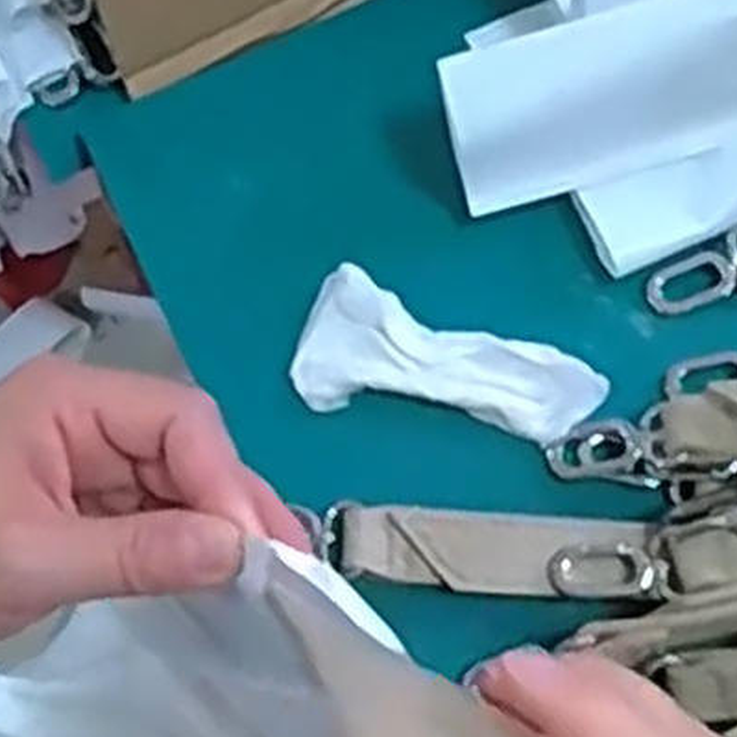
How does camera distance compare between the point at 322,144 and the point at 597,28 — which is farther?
the point at 322,144

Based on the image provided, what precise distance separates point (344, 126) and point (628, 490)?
163mm

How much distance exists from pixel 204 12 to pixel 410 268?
0.118 m

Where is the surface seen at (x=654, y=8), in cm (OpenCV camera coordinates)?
(9.0, -11.4, 42.6)

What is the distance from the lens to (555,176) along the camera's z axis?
0.449 meters

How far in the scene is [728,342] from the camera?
0.452 metres

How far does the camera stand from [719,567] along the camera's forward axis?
0.399 m

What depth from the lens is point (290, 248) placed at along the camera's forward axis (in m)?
0.455

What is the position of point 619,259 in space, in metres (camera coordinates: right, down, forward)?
(0.084, -0.037, 0.449)

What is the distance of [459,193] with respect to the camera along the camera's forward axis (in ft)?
1.486

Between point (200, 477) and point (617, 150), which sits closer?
point (200, 477)

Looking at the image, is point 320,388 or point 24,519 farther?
point 320,388

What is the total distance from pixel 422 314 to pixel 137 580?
0.566 ft

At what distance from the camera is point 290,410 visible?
0.434 meters

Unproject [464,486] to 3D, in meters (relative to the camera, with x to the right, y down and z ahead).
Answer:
(0.031, 0.039, 0.434)

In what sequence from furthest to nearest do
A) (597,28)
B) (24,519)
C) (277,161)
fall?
1. (277,161)
2. (597,28)
3. (24,519)

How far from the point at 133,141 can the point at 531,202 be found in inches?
5.69

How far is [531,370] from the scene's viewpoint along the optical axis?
1.443 feet

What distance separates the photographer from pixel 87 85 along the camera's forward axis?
0.481 m

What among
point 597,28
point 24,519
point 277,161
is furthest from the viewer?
point 277,161

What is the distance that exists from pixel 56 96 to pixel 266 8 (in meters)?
0.084

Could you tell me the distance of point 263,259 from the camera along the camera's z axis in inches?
17.88

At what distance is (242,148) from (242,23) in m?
0.047
